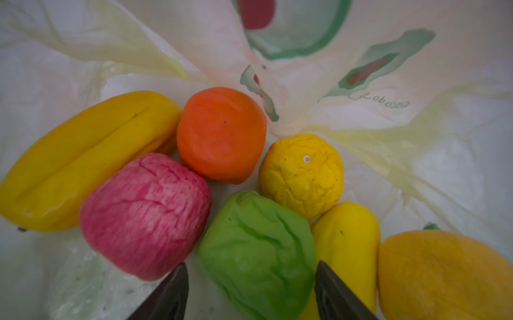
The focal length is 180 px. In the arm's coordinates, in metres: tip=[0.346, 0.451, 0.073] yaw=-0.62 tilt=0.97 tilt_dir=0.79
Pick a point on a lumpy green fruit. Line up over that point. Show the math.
Lumpy green fruit: pixel (255, 249)
Going straight down, the gripper lands at: (249, 272)
Error right in the picture ≈ 0.004 m
Error up in the picture ≈ 0.010 m
Picture right, in the arm's axes = (cos(yaw), sin(yaw)) = (cos(-0.62), sin(-0.62)) = (0.814, -0.581)
Picture up, in the arm's axes = (-sin(yaw), cos(yaw)) = (0.581, 0.814)
Move = error right × picture right + error up × picture up = 0.004 × (0.814, -0.581) + 0.010 × (0.581, 0.814) = (0.009, 0.006) m
New position = tip + move = (0.346, 0.451) + (0.009, 0.006) = (0.355, 0.457) m
Distance to move = √(0.009² + 0.006²) = 0.011 m
Lined up before the move (within 0.02 m)? 0.011 < 0.02, so yes
